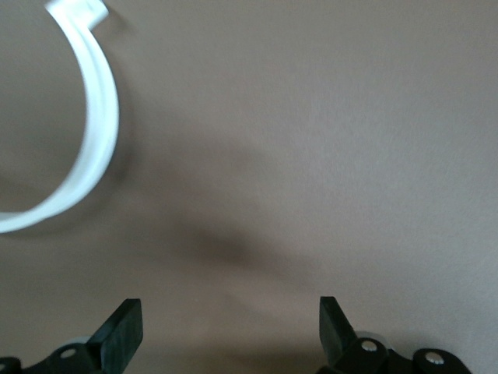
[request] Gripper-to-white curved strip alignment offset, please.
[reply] The move is 91 millimeters to the left and 162 millimeters up.
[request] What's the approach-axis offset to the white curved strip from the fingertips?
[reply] Looks like 23 millimeters.
